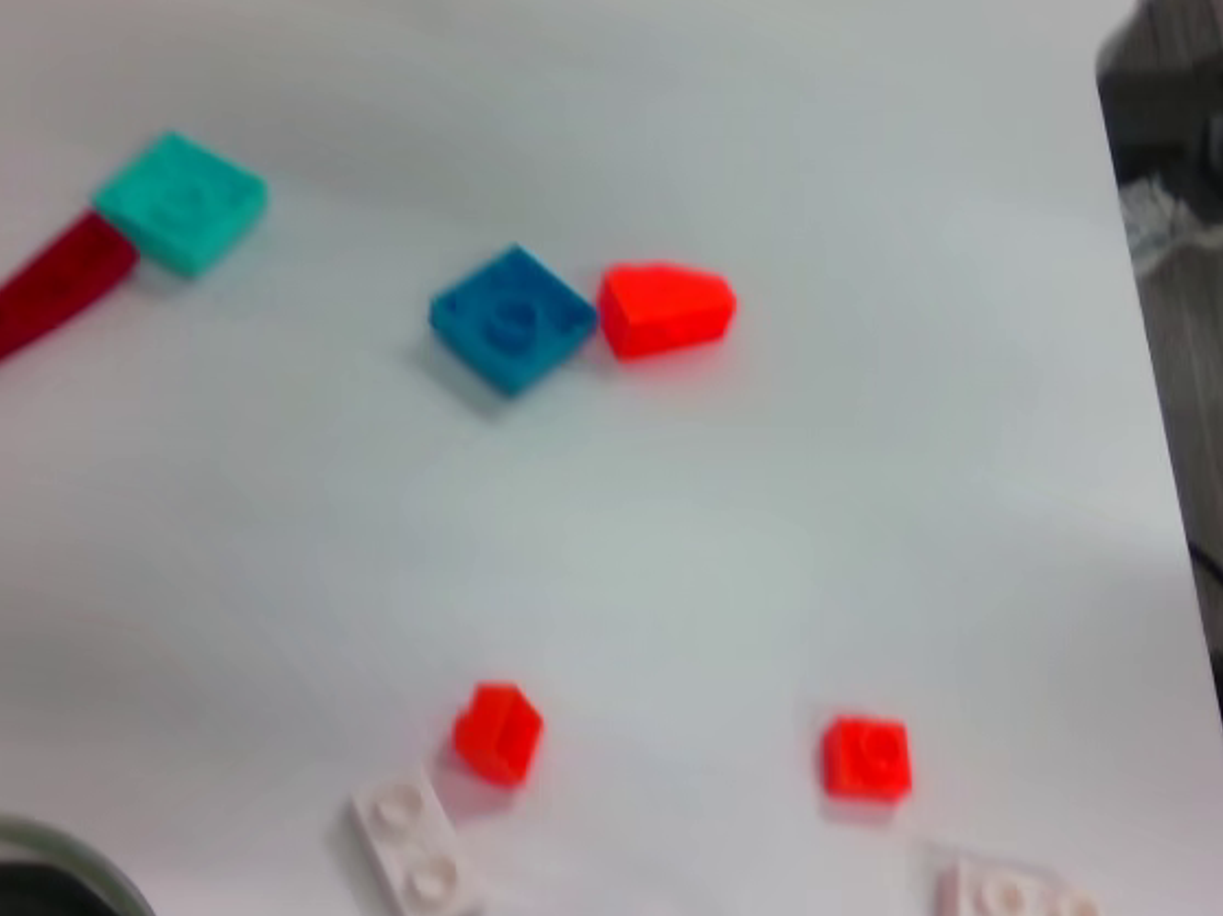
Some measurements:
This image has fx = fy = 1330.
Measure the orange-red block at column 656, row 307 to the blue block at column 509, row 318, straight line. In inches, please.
1.5

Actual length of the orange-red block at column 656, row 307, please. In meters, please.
0.035

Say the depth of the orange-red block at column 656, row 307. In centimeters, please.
34.5

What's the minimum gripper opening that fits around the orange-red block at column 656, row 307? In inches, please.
0.9

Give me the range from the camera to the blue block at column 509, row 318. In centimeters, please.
34.4

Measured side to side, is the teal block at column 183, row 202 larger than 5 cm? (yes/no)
no

